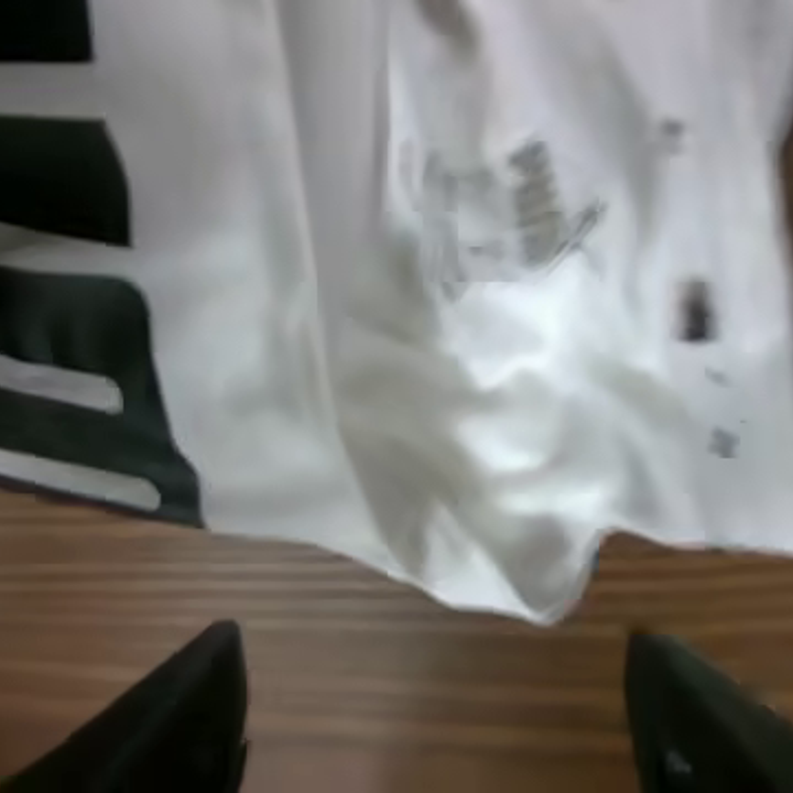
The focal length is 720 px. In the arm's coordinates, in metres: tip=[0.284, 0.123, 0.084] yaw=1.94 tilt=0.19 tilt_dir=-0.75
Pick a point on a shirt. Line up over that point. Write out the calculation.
Shirt: at (417, 331)
Going straight down, the gripper lands at: (513, 379)
Gap right in the image ≈ -0.022 m
Gap up in the image ≈ 0.010 m
Image right, in the arm's axes = (cos(yaw), sin(yaw)) = (cos(1.94), sin(1.94)) = (-0.361, 0.933)
Image up, in the arm's axes = (-sin(yaw), cos(yaw)) = (-0.933, -0.361)
Move = gap right × image right + gap up × image up = -0.022 × (-0.361, 0.933) + 0.010 × (-0.933, -0.361) = (-0.001, -0.024) m
Goal = tip + move = (0.284, 0.123) + (-0.001, -0.024) = (0.283, 0.099) m
Distance to move = √((-0.001)² + (-0.024)²) = 0.024 m
Lined up before moving (within 0.02 m)? 0.024 ≥ 0.02, so no
